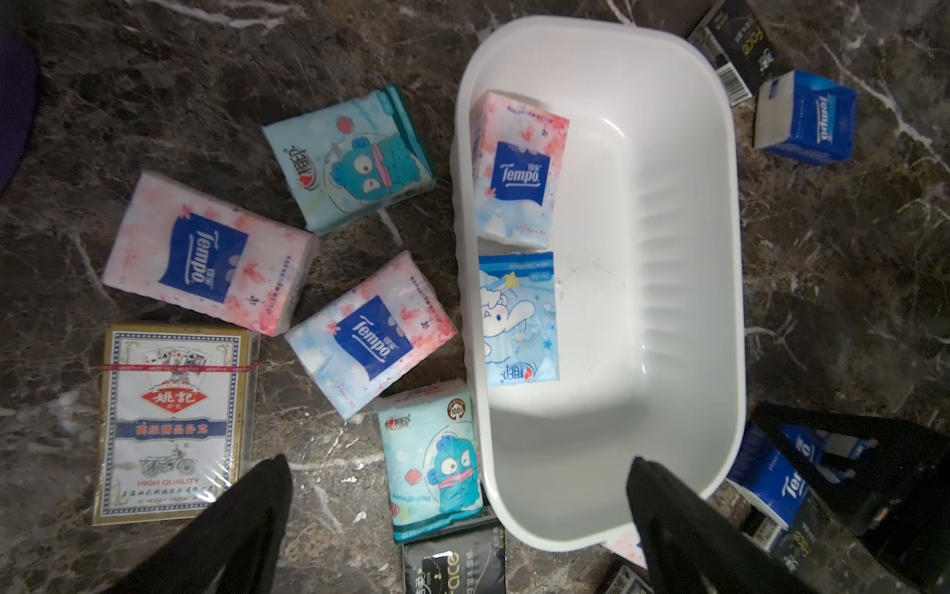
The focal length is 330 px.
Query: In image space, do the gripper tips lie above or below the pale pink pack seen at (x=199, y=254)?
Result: The gripper tips appear below the pale pink pack seen at (x=199, y=254) in the picture.
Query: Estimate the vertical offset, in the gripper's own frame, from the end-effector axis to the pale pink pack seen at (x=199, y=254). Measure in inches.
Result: Move 1.3 inches up.
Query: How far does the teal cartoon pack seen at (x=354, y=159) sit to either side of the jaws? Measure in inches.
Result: 2.2 inches left, roughly.
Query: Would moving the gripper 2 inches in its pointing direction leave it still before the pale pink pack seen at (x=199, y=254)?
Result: Yes.
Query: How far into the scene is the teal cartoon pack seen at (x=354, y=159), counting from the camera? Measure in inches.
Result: Somewhere near 6.7 inches.
